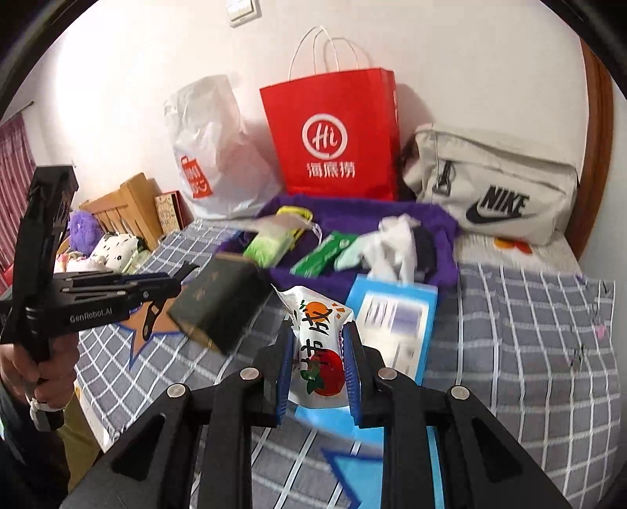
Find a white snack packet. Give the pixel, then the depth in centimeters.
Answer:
(319,345), 10.4 centimeters

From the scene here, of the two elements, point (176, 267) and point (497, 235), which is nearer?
point (497, 235)

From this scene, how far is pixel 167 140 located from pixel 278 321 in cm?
77.6

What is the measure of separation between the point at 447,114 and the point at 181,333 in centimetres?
61.2

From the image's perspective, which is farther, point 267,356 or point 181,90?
point 181,90

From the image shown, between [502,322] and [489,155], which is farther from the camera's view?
[489,155]

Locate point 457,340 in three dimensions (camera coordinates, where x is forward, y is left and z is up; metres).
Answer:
(0.230, -0.157, -0.083)

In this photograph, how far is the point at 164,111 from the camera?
35.1 cm

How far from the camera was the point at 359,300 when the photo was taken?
0.230 m

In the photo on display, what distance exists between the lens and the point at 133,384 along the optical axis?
237 mm

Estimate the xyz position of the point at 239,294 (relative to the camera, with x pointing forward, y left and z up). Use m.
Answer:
(0.281, 0.096, -0.033)

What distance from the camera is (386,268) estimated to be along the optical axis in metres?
0.256

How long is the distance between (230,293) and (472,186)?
389 millimetres

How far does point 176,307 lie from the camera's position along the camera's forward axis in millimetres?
258

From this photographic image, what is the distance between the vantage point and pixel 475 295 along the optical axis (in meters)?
0.263

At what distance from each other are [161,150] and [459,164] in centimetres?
92.2

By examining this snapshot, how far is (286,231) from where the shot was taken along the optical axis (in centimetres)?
36.0

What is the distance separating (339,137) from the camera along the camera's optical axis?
371 millimetres
